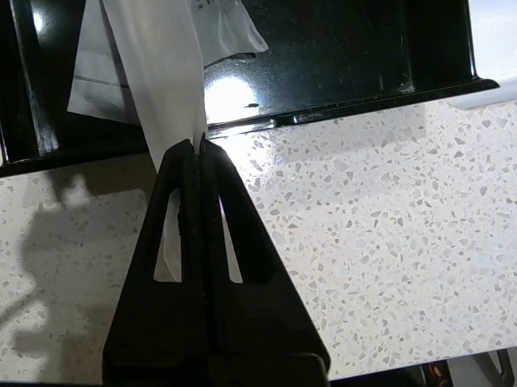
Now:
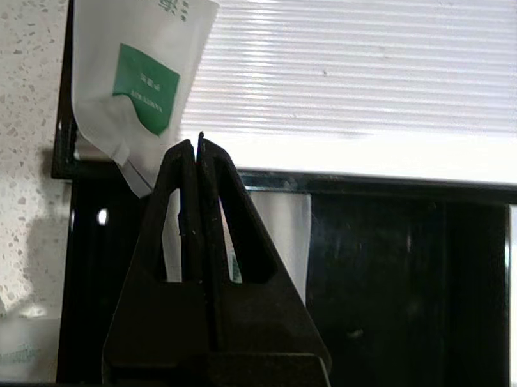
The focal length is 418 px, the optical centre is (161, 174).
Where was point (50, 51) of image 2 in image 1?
out of view
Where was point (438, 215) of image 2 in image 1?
out of view
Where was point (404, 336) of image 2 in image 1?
out of view
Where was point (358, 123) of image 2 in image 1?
out of view
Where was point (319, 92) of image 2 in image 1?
out of view
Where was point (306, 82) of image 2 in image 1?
out of view
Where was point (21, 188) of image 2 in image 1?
out of view
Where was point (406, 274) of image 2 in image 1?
out of view
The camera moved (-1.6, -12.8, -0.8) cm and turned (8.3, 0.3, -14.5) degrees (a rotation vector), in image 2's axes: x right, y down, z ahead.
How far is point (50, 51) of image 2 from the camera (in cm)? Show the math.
In image 1: out of view, so can't triangulate
Estimated depth ≈ 25.6 cm
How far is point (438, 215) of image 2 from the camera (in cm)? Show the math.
In image 1: out of view, so can't triangulate
Estimated depth ≈ 22.5 cm
